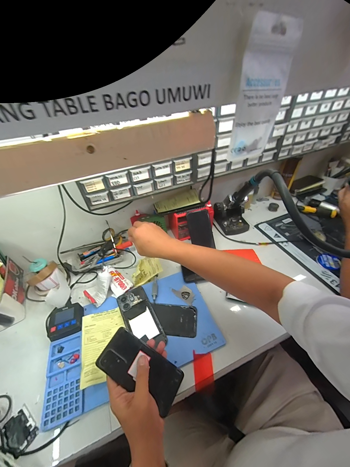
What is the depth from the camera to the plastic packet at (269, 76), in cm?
22.7
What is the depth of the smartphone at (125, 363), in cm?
33.3
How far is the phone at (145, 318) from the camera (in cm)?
44.9
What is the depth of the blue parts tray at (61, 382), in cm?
37.3
